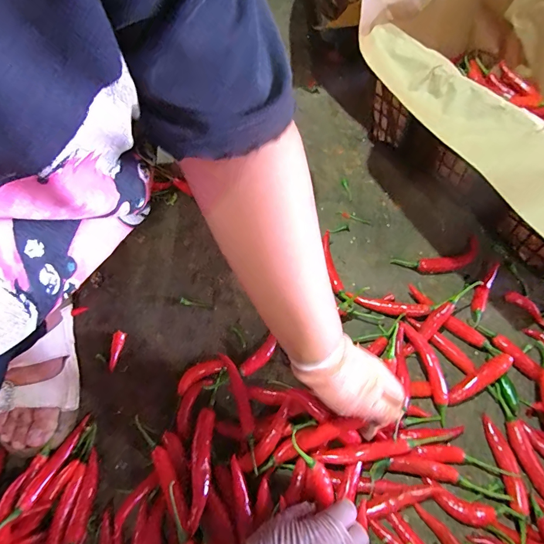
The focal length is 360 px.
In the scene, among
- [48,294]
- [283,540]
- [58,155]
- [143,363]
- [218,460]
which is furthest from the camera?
[143,363]

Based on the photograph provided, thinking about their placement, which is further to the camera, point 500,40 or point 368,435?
point 500,40

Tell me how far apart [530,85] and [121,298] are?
0.810m

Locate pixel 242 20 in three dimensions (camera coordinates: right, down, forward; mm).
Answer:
(-16, -140, 202)

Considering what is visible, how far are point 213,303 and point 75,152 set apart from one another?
399 mm

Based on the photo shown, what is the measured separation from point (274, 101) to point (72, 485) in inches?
19.65

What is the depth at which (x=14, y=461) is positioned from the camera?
485mm

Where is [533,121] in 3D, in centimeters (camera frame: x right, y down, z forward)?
(30.3, -17.5, 42.2)

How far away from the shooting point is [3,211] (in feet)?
0.633

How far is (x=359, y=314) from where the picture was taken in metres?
0.544

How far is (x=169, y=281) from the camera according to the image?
0.598 metres

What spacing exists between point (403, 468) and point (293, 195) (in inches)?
14.19

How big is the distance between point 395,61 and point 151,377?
569 mm

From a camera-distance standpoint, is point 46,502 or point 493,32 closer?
point 46,502

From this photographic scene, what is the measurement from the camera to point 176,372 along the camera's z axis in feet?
1.712

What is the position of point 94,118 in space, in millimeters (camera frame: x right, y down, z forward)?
(-86, -74, 176)

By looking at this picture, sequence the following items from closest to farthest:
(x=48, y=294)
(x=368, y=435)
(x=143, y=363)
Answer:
(x=48, y=294) < (x=368, y=435) < (x=143, y=363)

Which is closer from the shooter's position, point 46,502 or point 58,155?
point 58,155

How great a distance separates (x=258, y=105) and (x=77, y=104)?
0.114 metres

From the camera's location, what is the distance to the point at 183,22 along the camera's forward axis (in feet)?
0.571

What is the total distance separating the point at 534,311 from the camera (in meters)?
0.531

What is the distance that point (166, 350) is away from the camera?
21.32 inches

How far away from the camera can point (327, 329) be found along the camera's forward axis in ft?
1.080
